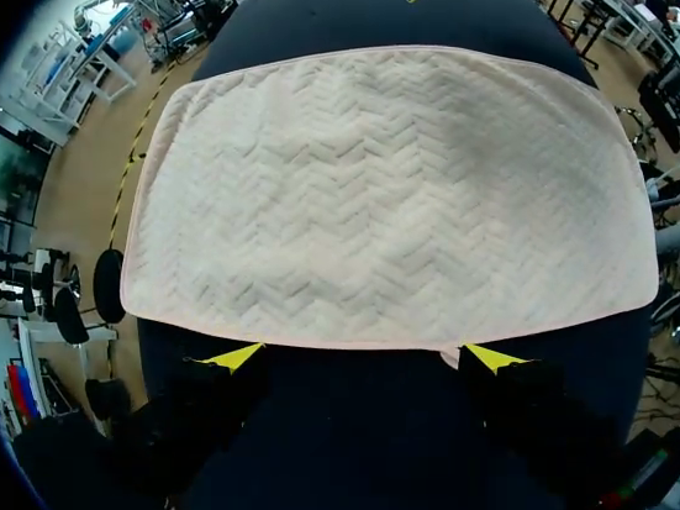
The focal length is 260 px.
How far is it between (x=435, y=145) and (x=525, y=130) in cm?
11.6

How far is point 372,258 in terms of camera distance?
0.21 metres

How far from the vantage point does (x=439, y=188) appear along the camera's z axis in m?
0.21

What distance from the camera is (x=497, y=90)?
0.712 ft

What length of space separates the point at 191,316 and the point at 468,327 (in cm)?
24.8

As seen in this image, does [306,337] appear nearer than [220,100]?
Yes

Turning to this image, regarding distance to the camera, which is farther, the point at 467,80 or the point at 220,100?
the point at 220,100

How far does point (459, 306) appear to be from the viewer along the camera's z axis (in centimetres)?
19.4

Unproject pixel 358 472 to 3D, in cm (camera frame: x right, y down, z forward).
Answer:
(1.3, 20.7, 18.5)

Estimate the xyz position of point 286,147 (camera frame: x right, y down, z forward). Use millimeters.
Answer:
(-53, -105, 238)

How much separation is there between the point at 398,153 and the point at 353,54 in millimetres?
153

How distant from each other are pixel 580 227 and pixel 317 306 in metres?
0.28

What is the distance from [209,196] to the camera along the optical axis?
0.794ft

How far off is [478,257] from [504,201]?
0.06m

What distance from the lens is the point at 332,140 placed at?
0.762ft

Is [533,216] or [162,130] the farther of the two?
[162,130]

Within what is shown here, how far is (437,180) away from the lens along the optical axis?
0.707 ft

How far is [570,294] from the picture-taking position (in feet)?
0.57

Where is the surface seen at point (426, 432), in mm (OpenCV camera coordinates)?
(73, 158, 183)

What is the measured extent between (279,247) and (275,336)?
77mm

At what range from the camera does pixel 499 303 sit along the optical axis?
0.616 feet
